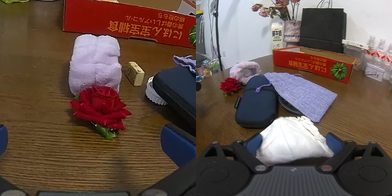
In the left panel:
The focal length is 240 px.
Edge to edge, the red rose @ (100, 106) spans 5 cm.
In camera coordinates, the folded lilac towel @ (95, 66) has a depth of 25 cm.
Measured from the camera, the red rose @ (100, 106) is 23 cm away.
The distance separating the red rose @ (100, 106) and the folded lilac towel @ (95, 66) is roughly 5 cm.
